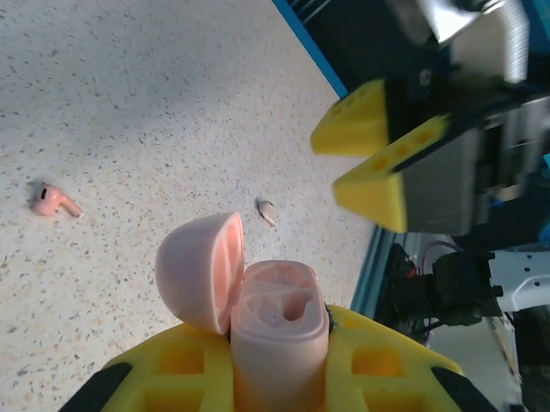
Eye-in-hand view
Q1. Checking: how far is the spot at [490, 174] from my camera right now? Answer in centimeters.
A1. Around 16.4 cm.

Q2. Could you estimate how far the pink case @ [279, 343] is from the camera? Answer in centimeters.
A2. Around 6.5 cm.

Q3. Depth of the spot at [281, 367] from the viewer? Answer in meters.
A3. Around 0.066 m.

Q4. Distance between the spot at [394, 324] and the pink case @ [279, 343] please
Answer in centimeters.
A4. Around 47.7 cm.

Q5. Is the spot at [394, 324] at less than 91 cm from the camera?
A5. Yes.

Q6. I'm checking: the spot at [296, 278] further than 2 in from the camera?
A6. Yes.

